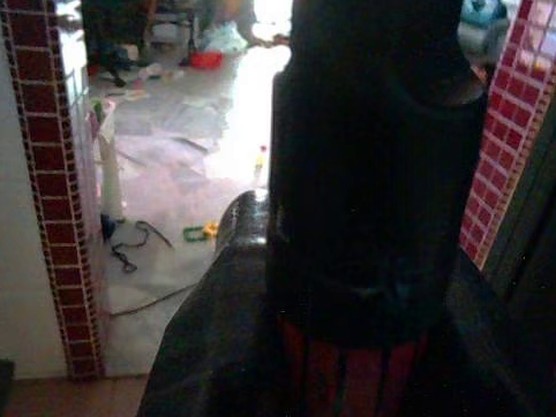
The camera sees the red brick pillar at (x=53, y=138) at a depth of 720 millimetres.
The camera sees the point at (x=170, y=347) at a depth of 62 millimetres.
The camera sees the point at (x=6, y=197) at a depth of 766 millimetres.
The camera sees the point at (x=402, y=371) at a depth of 62 millimetres.
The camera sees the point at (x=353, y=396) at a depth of 64 millimetres.
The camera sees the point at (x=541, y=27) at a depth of 892 millimetres.
